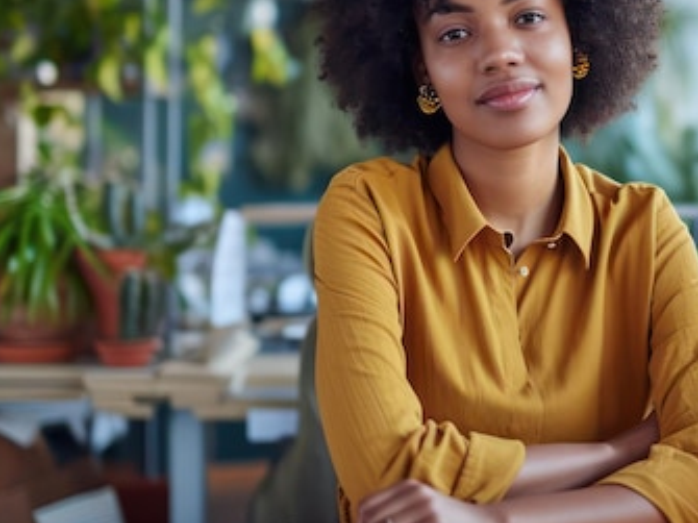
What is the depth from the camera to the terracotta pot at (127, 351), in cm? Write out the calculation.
Opposite edges: (94, 347), (160, 345)
Physical size parallel to the image plane ≈ 13.4 cm
Size in the image = sqrt((160 - 94)^2 + (347 - 345)^2) = 66 px
Focal length ≈ 1330 px
Distance from the camera = focal length * physical size / size in the image = 1330 * 13.4 / 66 = 270.0 cm
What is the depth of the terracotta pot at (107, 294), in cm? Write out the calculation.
Opposite edges: (111, 248), (111, 340)
Physical size parallel to the image plane ≈ 18.8 cm
Size in the image = 340 - 248 = 92 px
Distance from the camera = focal length * physical size / size in the image = 1330 * 18.8 / 92 = 271.8 cm
